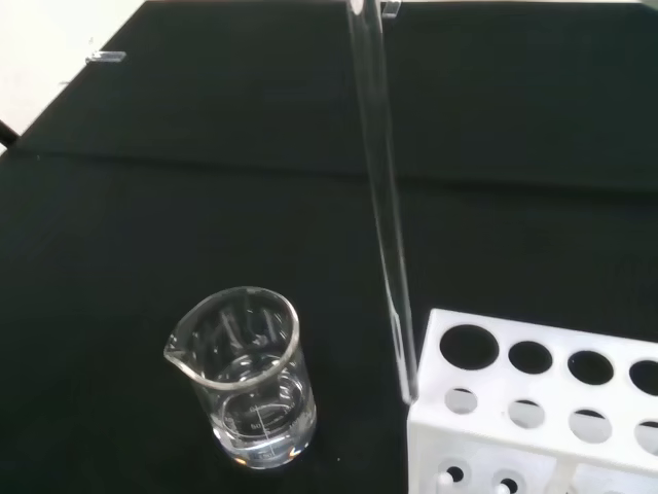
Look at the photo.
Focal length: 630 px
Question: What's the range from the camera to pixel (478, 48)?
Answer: approx. 708 millimetres

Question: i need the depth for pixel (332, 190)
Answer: approx. 564 millimetres

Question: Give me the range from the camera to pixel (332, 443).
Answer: approx. 396 millimetres

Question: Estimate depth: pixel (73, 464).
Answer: approx. 403 millimetres

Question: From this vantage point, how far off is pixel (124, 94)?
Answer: approx. 716 millimetres

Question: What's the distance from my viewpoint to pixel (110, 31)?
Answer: approx. 844 millimetres

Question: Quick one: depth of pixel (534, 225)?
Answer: approx. 510 millimetres

